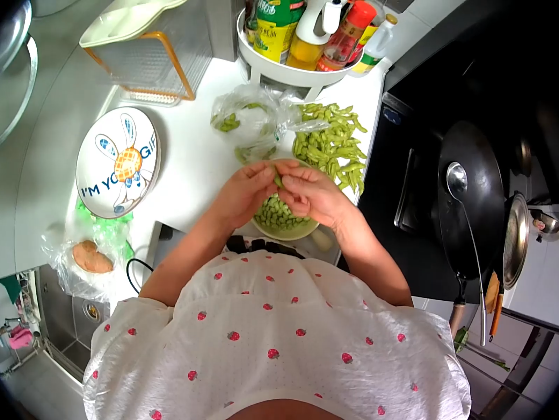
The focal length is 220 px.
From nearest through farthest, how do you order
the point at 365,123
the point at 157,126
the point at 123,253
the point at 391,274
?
the point at 391,274 < the point at 123,253 < the point at 157,126 < the point at 365,123

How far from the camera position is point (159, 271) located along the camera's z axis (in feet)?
0.885

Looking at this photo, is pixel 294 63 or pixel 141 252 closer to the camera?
pixel 294 63

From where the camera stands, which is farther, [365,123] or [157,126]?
[365,123]

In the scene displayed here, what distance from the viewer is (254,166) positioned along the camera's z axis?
29.8 centimetres

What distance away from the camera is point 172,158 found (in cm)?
41.0

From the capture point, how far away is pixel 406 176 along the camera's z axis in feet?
1.578

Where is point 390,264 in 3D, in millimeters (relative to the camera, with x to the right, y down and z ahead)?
(171, 85, 294)

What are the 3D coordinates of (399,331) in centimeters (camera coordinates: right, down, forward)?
(12.4, 12.6, 17.1)

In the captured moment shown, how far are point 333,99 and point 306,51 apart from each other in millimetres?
193

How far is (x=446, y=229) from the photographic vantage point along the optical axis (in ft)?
1.384

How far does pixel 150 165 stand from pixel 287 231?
0.326m

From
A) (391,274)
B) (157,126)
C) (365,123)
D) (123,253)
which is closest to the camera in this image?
(391,274)

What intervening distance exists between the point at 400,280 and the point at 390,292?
26 millimetres

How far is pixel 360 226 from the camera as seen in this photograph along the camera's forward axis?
0.300 metres

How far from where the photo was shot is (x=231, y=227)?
1.009 ft

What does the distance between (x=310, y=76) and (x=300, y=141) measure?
138mm

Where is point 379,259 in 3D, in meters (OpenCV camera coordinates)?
(0.151, 0.074, 0.295)

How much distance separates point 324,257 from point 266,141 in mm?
265

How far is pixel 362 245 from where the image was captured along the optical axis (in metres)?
0.303

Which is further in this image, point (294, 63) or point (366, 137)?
point (366, 137)

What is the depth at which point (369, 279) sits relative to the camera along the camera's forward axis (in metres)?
0.295

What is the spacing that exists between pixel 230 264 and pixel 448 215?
0.524 metres
